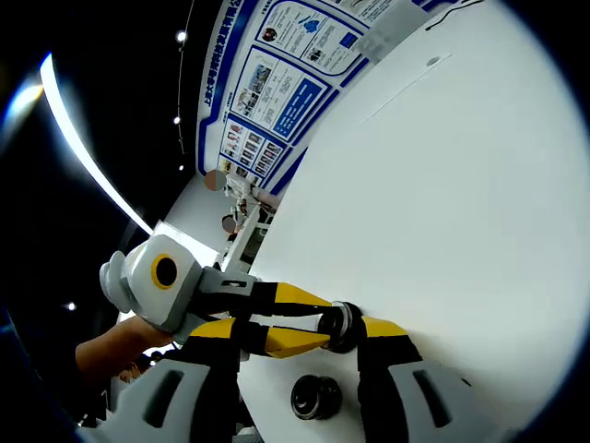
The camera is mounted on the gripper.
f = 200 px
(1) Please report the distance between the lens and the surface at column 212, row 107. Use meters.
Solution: 2.34
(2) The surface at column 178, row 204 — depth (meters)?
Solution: 3.74
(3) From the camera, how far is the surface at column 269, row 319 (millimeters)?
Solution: 295
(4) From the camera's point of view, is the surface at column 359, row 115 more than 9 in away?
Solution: Yep.
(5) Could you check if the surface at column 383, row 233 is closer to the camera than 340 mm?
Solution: Yep.
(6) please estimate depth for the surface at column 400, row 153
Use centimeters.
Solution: 20
